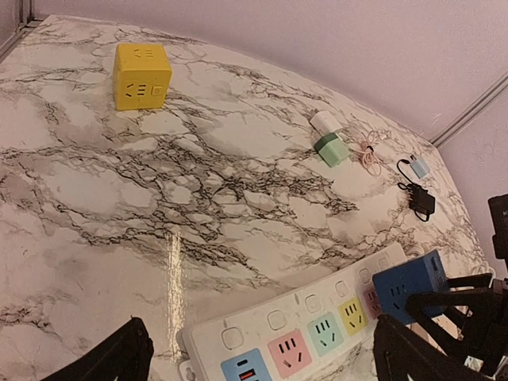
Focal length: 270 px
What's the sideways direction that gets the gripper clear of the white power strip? left
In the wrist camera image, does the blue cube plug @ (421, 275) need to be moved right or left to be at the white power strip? left
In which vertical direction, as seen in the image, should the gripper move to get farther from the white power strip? up
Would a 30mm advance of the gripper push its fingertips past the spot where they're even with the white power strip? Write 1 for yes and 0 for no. 0
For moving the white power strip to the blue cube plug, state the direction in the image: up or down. up
